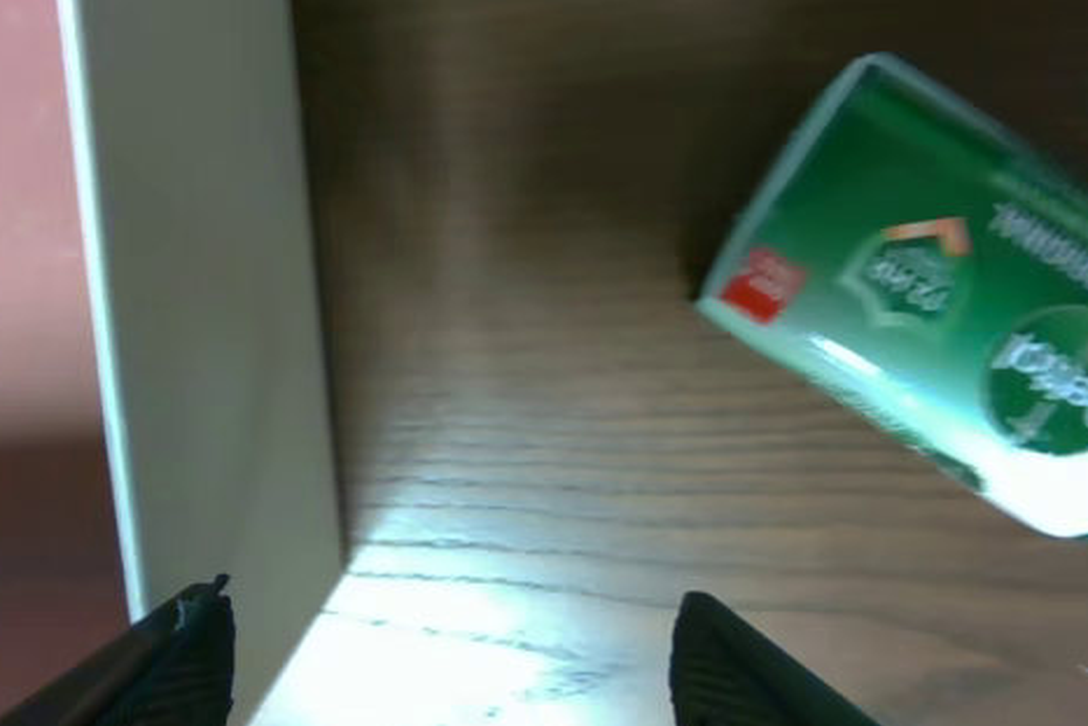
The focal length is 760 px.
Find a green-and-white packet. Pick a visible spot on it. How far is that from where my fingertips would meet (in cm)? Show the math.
Where the fingertips would meet: pixel (442, 653), depth ≈ 9.5 cm
Green-and-white packet: pixel (953, 299), depth ≈ 13.6 cm
Forward = object depth - fingertip depth = 13.6 - 9.5 = 4.1 cm
Right of the fingertips ≈ 9.2 cm
Down from the fingertips ≈ -4.8 cm
Straight-line distance = √(forward² + right² + down²) = √(4.1² + 9.2² + (-4.8)²) = 11.2 cm
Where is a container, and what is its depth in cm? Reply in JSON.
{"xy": [197, 283], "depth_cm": 11.9}
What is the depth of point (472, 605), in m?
0.18
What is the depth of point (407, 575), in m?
0.18
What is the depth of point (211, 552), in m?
0.12
